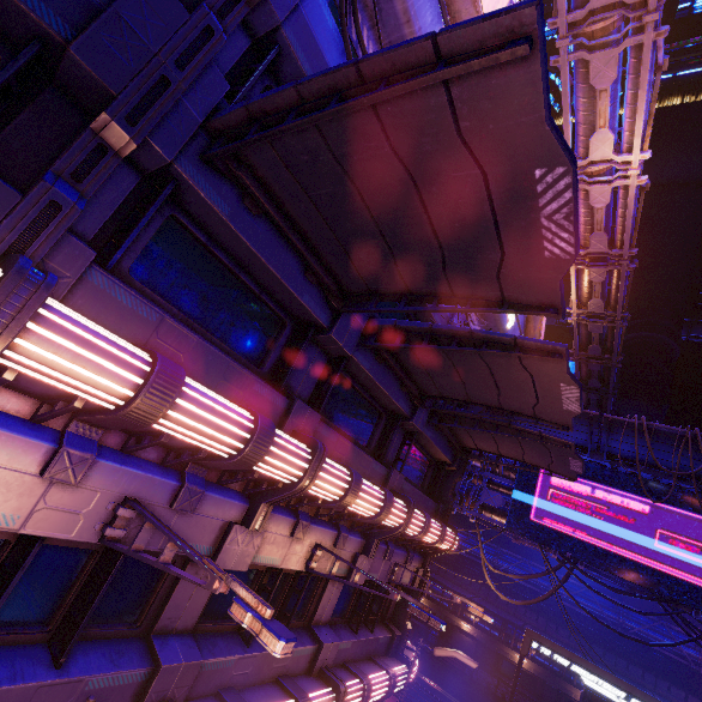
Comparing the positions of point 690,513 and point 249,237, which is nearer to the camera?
point 249,237

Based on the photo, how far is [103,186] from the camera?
4.85 m

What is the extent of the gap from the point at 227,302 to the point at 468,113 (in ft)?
15.7

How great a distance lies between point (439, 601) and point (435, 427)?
34.6 m

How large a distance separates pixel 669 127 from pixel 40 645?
84.9 meters

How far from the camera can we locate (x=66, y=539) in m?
4.74

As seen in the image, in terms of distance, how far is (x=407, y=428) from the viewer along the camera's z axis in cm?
1221

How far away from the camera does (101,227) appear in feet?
16.1

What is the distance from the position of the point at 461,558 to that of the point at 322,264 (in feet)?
135

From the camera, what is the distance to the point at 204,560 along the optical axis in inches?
163

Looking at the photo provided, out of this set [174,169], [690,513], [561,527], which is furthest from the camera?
[561,527]

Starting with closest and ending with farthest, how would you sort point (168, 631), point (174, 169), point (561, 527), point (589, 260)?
point (174, 169) < point (168, 631) < point (561, 527) < point (589, 260)

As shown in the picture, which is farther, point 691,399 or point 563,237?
point 691,399

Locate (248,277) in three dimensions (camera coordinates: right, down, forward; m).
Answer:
(-1.84, -1.32, 6.91)

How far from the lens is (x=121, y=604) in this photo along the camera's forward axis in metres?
6.15

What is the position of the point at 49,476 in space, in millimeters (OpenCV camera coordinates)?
(-3468, 1447, 4391)

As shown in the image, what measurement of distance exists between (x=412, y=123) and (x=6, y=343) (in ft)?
14.5

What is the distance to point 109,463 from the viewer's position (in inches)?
196

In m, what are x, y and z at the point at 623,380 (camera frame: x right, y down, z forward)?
(37.14, 4.06, 52.15)

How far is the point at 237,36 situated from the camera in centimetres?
595

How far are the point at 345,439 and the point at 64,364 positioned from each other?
6.76 meters

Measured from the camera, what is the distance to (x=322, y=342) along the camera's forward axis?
829 cm

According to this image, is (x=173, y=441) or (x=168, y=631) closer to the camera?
(x=173, y=441)
